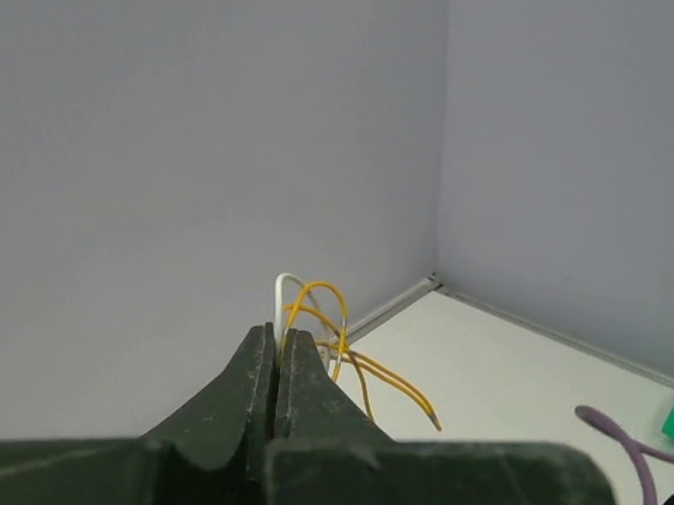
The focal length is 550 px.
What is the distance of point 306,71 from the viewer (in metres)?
0.74

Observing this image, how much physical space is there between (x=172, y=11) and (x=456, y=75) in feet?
1.78

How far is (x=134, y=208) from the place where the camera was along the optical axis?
0.61 m

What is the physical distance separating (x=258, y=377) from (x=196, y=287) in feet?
2.09

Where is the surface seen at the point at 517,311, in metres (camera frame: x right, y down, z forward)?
(0.337, 0.112, 1.048)

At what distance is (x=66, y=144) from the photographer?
0.54 m

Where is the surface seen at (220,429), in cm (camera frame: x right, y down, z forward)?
(-1.7, 2.6, 7.9)

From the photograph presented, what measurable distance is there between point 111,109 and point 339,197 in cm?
39.3

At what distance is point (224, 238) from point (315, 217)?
17.1 cm

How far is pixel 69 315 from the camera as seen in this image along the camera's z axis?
1.956ft

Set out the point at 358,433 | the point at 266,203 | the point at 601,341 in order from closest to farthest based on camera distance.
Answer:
1. the point at 358,433
2. the point at 266,203
3. the point at 601,341

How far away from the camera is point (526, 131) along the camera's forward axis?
91.8 centimetres

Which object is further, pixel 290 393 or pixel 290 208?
pixel 290 208

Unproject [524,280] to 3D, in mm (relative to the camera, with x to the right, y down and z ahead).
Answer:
(338, 52, 1017)

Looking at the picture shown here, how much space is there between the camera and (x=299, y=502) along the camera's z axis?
31 millimetres

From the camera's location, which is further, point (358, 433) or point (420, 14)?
point (420, 14)

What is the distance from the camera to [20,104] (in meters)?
0.50

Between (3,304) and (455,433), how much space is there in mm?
581

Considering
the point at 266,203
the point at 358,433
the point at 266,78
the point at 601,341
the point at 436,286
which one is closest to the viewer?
the point at 358,433

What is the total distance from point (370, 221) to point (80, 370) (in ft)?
1.70

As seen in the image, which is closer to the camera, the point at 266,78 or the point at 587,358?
the point at 266,78

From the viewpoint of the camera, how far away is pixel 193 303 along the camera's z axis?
2.364ft

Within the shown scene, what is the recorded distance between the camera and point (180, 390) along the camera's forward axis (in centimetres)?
75.1
